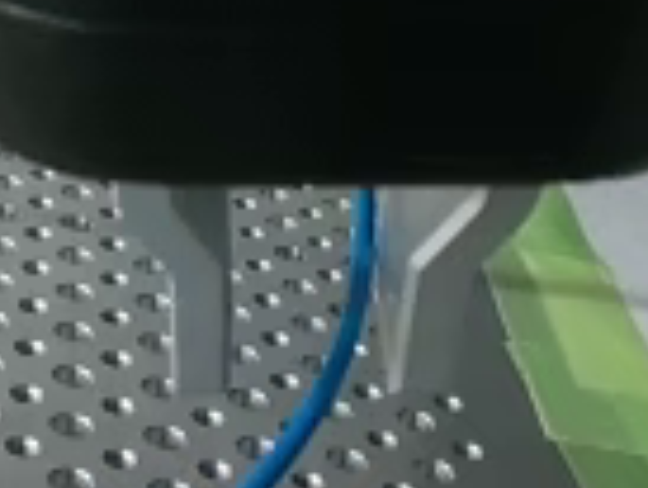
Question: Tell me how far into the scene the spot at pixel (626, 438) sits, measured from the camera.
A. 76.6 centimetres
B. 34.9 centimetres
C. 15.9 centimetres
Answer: B. 34.9 centimetres

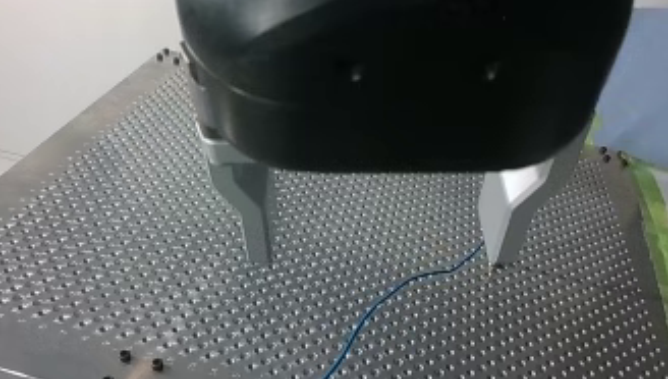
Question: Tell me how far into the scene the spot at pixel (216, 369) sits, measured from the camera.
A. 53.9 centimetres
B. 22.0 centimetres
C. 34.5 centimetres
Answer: A. 53.9 centimetres

